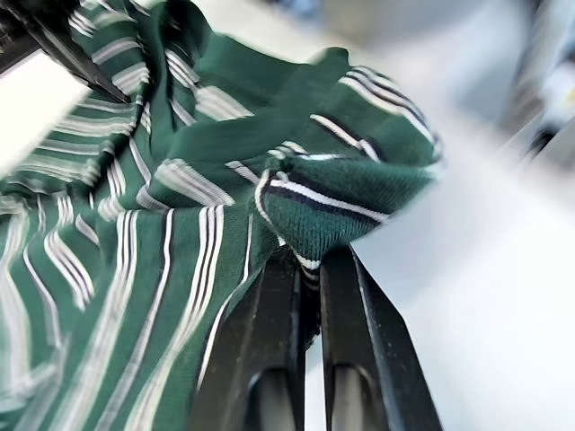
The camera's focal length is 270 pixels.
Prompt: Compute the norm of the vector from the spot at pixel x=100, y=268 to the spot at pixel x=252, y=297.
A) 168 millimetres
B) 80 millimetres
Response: A

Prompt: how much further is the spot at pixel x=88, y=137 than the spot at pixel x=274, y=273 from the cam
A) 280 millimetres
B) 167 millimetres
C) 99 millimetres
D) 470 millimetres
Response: B

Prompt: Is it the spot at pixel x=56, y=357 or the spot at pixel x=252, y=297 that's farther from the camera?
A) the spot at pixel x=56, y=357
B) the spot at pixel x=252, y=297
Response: A

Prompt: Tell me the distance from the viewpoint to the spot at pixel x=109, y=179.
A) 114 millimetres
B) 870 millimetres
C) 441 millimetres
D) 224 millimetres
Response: D

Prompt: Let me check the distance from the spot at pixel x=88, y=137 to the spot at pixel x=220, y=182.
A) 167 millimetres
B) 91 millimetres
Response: A

